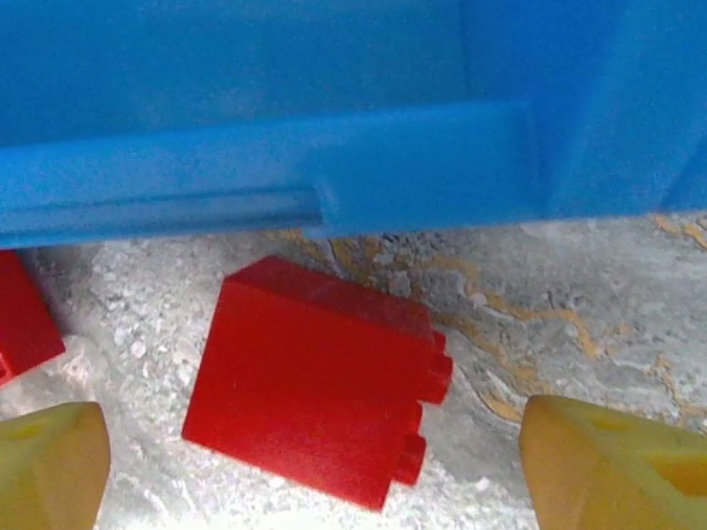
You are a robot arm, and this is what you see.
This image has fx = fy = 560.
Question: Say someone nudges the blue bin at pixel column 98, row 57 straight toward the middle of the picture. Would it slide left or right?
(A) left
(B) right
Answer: (B)

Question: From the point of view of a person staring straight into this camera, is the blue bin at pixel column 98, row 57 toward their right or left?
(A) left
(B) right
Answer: (B)

